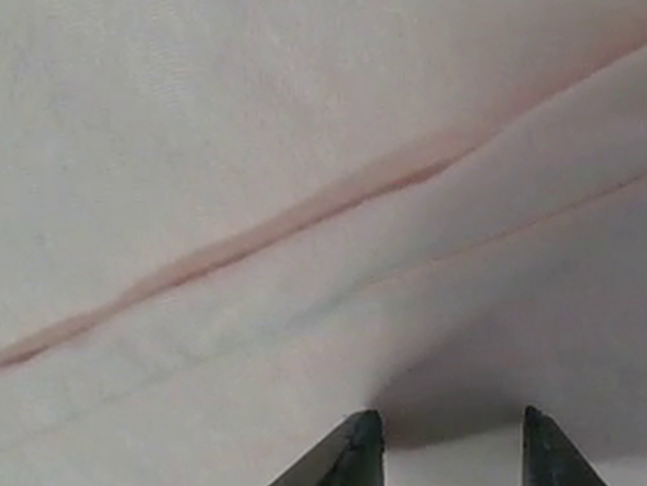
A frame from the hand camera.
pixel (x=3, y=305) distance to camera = 16.3cm
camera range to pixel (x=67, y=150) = 14.8cm
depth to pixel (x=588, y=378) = 14.2cm
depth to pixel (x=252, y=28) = 13.3cm
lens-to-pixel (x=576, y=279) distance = 13.6cm
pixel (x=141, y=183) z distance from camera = 14.7cm
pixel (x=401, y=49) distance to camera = 12.9cm
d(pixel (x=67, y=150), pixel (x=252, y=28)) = 3.6cm
